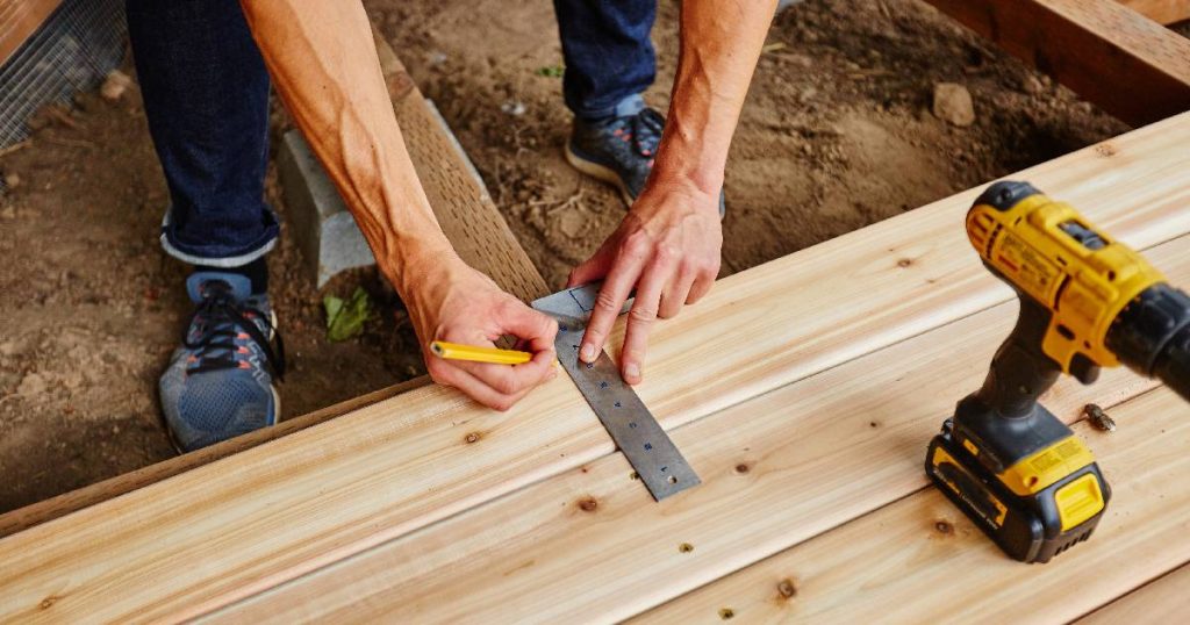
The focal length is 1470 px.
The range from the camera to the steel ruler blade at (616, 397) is 1.034 m.
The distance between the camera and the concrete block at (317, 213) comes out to 1.557 m.
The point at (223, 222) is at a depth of 1.363 m.
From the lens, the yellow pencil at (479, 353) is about 0.982 m away.
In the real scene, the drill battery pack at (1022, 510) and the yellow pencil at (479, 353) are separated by 0.361 m, point to point.
